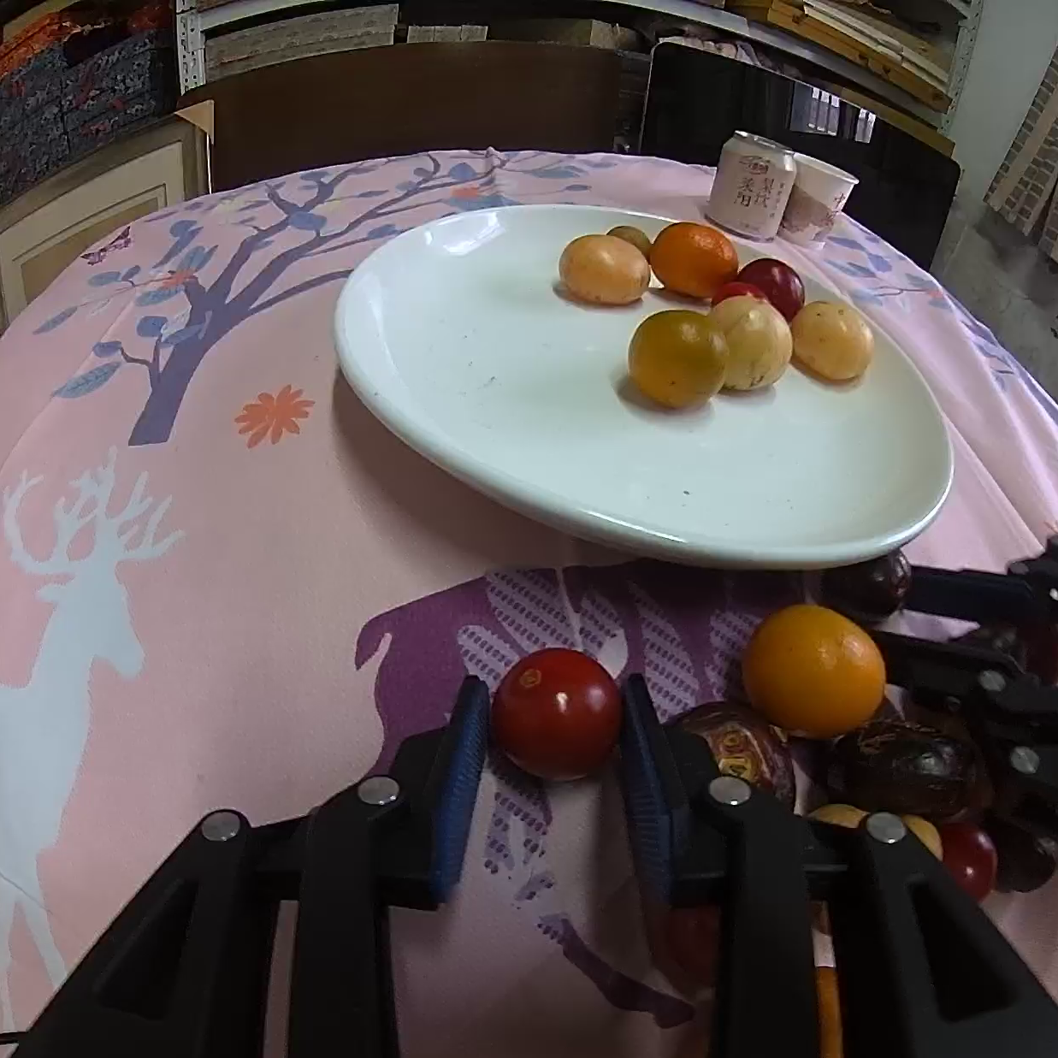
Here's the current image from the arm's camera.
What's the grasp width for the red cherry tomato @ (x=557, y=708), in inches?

Roughly 1.1 in.

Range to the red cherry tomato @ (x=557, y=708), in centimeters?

Roughly 10.7 cm.

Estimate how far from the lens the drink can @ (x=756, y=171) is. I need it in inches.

Roughly 12.1 in.

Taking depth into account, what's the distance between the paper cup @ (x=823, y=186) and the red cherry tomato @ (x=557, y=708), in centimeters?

Roughly 47.5 cm.

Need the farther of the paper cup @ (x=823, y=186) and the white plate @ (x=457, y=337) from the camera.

The paper cup.

